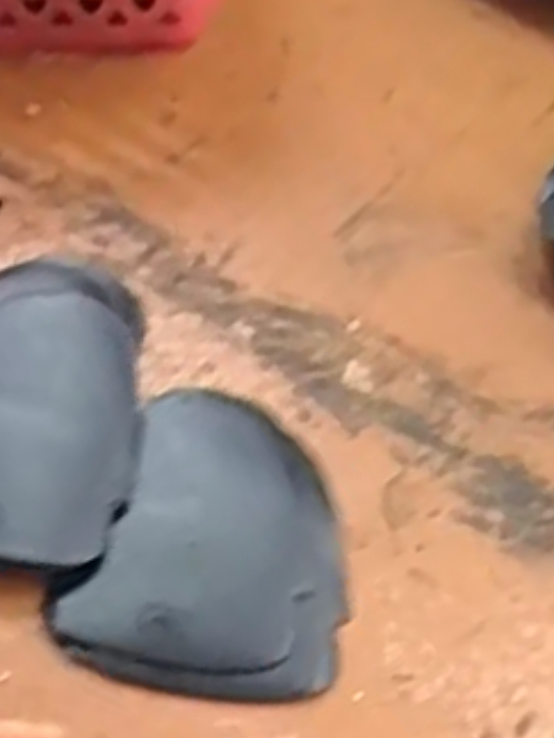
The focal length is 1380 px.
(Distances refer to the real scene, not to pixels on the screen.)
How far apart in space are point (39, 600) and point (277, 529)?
0.317 feet

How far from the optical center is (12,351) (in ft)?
1.873

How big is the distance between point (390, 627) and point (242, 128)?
29.9 cm

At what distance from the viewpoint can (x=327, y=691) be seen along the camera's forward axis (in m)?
0.491

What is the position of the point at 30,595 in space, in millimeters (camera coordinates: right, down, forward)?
(-92, 84, 506)

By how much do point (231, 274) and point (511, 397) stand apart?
14.0 cm

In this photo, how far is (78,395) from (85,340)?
3.1cm

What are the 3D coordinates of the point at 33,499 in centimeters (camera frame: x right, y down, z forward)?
(-9.4, 5.0, 52.6)

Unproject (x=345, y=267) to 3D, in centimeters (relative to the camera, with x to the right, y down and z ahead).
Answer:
(3.1, -4.5, 64.7)

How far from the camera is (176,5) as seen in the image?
72.6 centimetres

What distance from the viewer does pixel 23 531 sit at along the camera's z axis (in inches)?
20.38

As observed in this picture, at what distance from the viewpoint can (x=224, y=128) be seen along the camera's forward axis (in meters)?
0.712

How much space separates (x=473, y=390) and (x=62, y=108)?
260 millimetres

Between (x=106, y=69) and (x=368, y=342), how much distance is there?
0.225m

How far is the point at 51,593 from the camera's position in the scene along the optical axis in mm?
506

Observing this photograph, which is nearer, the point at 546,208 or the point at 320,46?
the point at 546,208

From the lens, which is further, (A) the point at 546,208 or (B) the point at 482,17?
(B) the point at 482,17

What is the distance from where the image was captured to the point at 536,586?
534 millimetres

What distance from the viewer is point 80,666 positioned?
48.8 cm

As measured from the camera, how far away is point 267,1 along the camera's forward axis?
2.559 ft
